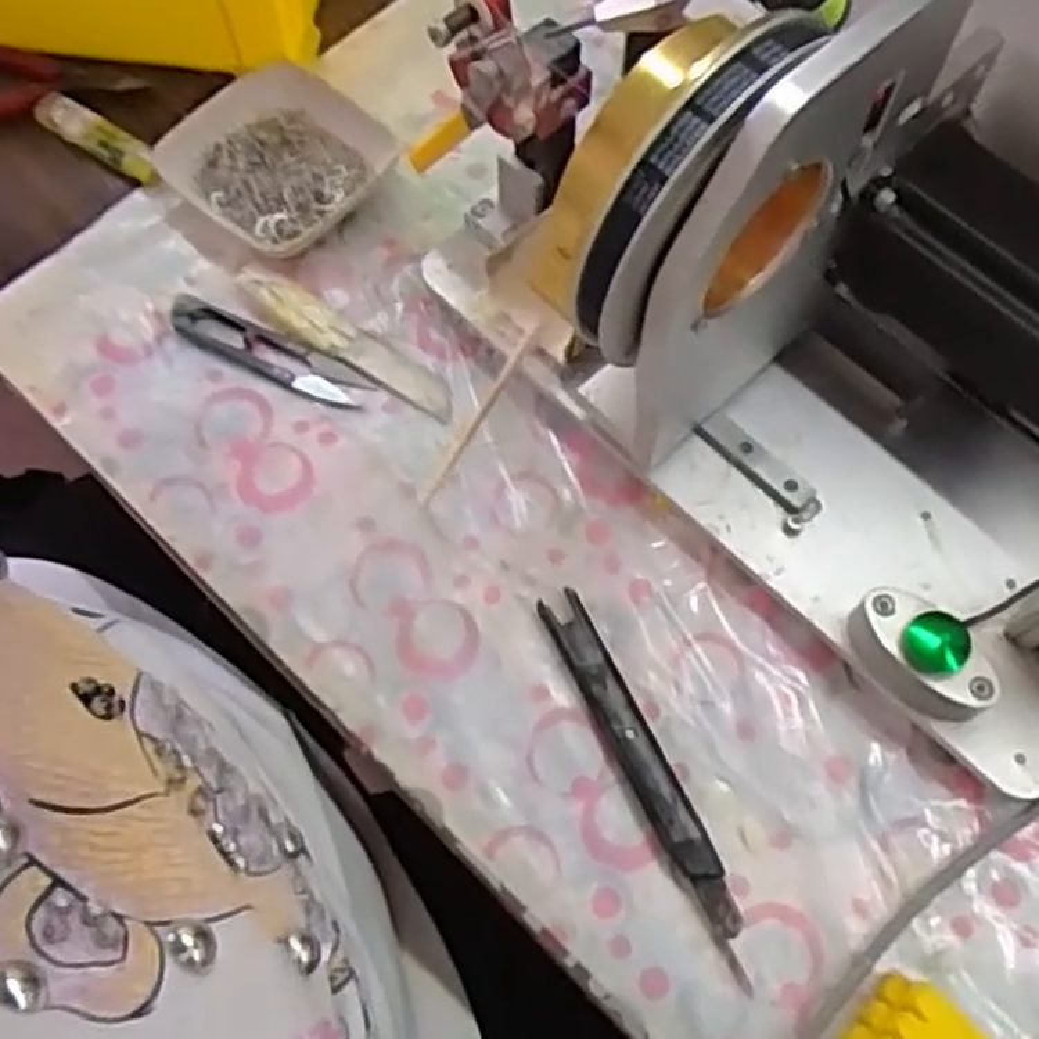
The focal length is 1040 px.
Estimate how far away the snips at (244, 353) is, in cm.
49.7
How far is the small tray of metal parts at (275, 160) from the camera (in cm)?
53.2
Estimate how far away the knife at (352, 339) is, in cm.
49.9
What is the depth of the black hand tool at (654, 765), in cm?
41.7
